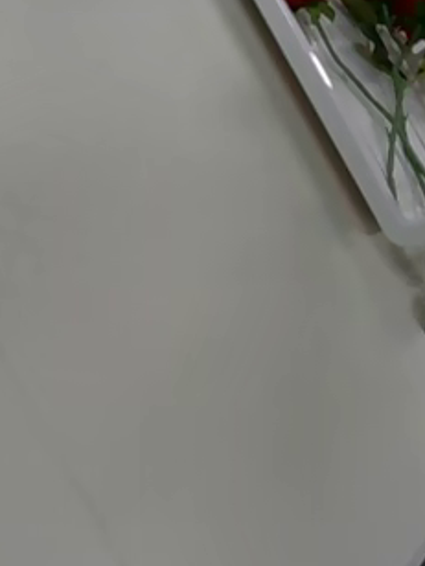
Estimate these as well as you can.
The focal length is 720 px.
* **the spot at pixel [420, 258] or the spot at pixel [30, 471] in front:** the spot at pixel [30, 471]
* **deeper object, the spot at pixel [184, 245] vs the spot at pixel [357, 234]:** the spot at pixel [357, 234]
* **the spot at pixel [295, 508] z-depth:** 50 cm
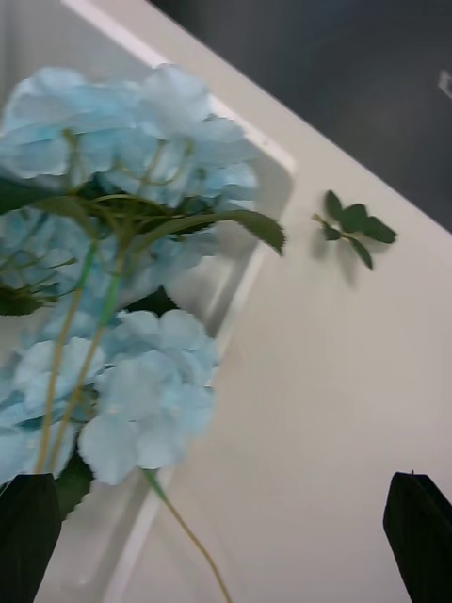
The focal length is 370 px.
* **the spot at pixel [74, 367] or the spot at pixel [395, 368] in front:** the spot at pixel [74, 367]
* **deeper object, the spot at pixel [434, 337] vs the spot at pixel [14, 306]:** the spot at pixel [434, 337]
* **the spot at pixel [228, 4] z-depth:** 113 cm
